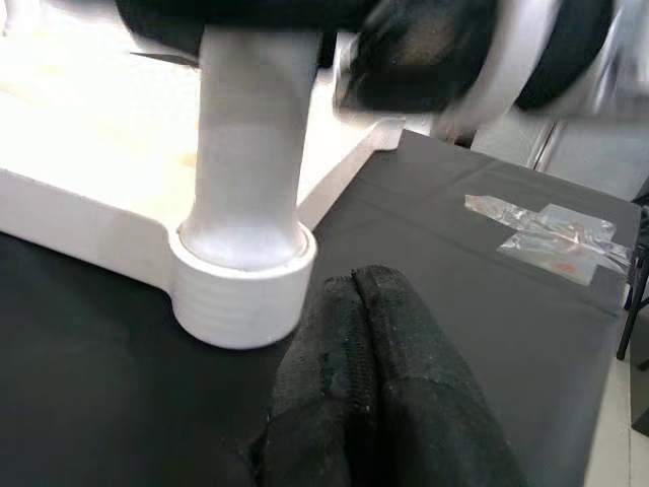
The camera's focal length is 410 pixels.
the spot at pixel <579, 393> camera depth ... 8 inches.
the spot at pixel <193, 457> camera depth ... 5 inches.
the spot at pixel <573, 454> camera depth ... 6 inches.
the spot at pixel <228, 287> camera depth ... 6 inches.
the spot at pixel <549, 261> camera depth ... 12 inches.
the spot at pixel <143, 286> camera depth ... 8 inches.
